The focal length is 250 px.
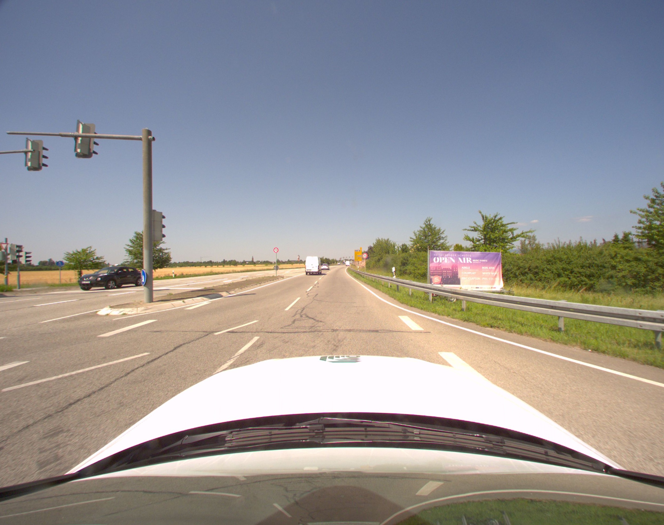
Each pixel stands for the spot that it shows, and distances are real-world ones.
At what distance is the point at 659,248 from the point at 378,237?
4539cm

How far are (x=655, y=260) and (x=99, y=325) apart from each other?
882 inches

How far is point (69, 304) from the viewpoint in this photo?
9.71 meters

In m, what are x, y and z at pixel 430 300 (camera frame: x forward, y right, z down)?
(9.41, 3.54, 1.47)

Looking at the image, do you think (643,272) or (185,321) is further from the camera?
(643,272)

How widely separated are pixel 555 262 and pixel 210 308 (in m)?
19.4

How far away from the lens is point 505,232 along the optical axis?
1975 cm

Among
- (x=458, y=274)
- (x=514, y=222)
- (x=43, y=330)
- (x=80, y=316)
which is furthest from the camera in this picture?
(x=514, y=222)

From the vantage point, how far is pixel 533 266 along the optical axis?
16083 millimetres

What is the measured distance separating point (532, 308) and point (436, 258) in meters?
5.87

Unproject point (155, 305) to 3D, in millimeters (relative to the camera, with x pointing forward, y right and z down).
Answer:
(8424, -6148, 1505)

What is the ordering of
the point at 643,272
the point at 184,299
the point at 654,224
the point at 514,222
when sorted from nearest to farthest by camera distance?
the point at 184,299 < the point at 643,272 < the point at 654,224 < the point at 514,222

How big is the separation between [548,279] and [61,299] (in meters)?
25.8

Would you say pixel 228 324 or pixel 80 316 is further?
pixel 80 316

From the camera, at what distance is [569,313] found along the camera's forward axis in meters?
4.86

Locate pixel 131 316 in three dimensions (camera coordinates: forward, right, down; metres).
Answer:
(7.43, -6.12, 1.64)

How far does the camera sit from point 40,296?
1340 centimetres

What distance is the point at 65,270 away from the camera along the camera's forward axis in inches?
1313

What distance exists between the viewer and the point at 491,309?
814 cm

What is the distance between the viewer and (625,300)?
9.21 m

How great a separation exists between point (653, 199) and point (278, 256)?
2815cm

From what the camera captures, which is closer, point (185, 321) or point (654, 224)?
point (185, 321)

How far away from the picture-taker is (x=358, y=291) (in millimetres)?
13831
